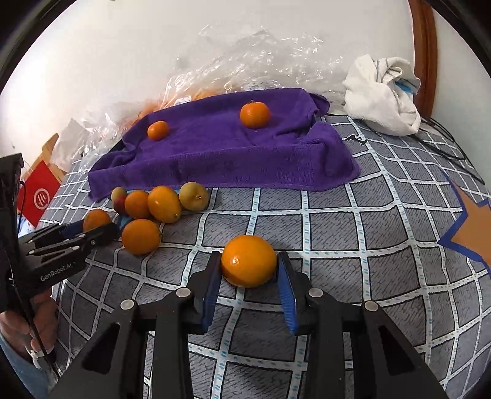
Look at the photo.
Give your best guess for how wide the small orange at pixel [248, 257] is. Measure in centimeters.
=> 3.2
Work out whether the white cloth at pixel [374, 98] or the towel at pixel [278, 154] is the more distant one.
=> white cloth
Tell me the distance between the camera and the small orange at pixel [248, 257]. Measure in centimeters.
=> 10.2
